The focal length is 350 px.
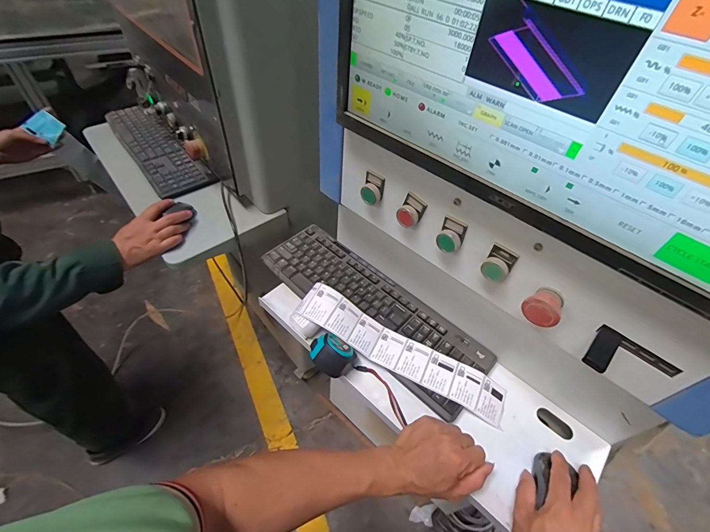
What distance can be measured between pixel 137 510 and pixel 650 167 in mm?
471

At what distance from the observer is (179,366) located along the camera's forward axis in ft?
5.745

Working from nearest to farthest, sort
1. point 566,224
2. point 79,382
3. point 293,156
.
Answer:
point 566,224
point 293,156
point 79,382

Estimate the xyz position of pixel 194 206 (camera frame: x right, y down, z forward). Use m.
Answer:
(-0.362, -0.134, 0.791)

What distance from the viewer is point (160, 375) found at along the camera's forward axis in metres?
1.713

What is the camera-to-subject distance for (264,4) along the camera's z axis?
0.519 m

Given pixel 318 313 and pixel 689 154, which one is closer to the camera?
pixel 689 154

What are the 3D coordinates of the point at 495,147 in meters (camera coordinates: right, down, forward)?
(0.132, -0.112, 0.331)

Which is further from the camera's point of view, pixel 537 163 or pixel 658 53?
pixel 537 163

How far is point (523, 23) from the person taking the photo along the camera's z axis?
264 millimetres

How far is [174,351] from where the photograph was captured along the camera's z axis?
173.8 centimetres

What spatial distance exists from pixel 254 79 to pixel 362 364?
1.655 feet

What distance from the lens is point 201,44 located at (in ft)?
1.751

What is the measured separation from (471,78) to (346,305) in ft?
1.212

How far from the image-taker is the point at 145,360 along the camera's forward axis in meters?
1.683

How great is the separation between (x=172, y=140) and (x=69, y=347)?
0.581 meters

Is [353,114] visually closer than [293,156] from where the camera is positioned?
Yes

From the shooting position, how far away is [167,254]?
0.685 metres

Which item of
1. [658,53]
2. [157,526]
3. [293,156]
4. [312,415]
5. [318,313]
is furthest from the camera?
[312,415]

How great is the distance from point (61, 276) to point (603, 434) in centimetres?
90.2

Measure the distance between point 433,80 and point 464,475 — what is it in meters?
0.447

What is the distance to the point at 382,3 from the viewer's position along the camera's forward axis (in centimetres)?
33.0

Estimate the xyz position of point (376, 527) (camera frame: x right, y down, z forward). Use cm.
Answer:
(7.6, 93.6, 124.8)
